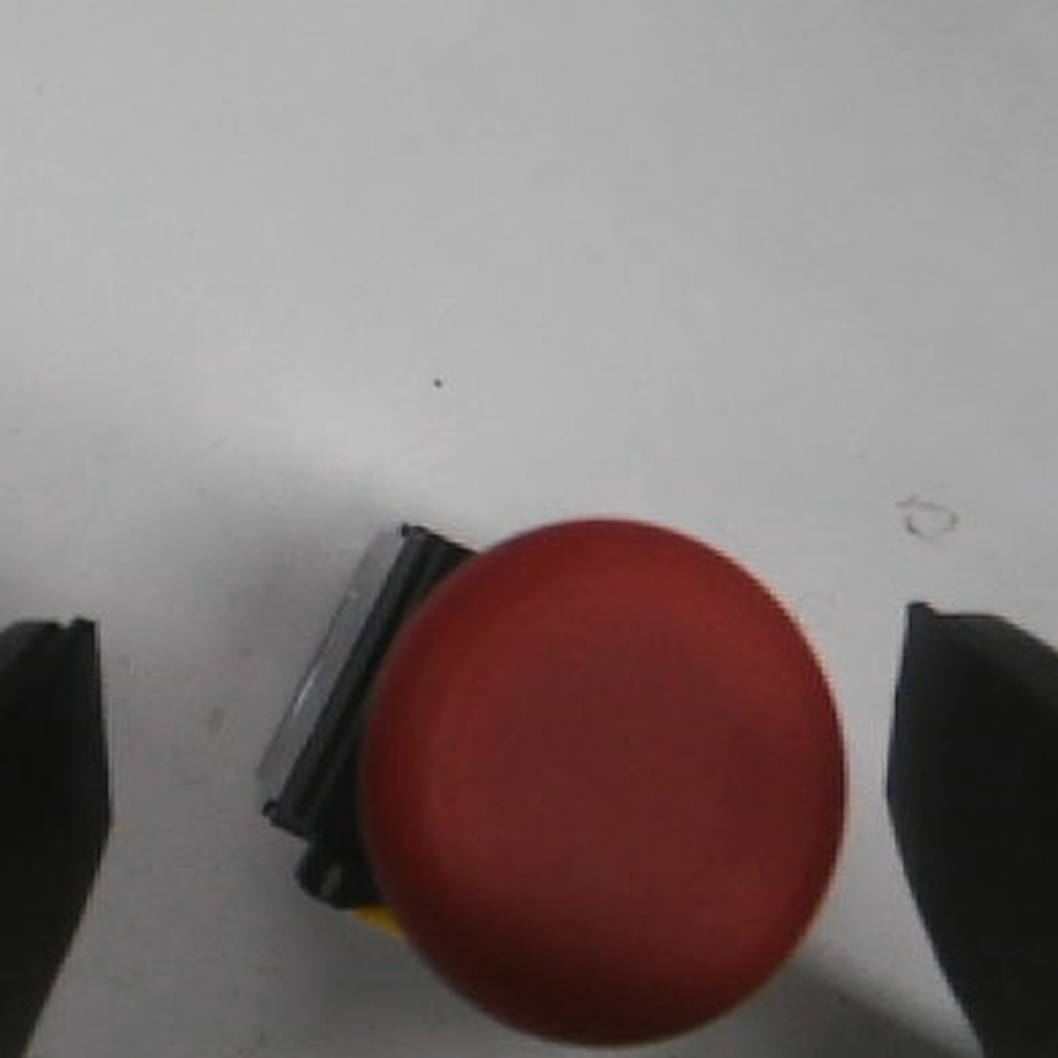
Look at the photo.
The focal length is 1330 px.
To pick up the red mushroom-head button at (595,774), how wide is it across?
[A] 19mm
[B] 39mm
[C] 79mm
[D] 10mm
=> B
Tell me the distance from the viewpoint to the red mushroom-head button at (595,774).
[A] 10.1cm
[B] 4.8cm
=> A
